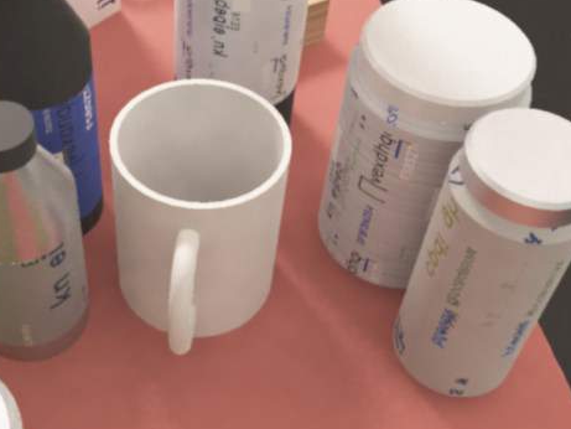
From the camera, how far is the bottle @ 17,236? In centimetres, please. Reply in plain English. It's 36.9cm away.
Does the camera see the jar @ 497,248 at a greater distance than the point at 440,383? No.
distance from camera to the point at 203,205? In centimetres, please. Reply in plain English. The point at 203,205 sits about 38.5cm away.
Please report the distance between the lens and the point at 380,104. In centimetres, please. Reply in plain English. It's roughly 40.9cm from the lens.
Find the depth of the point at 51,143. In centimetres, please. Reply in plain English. Close to 43.1cm.
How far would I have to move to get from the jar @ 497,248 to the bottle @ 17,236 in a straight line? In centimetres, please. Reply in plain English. About 19.9cm, straight-line.
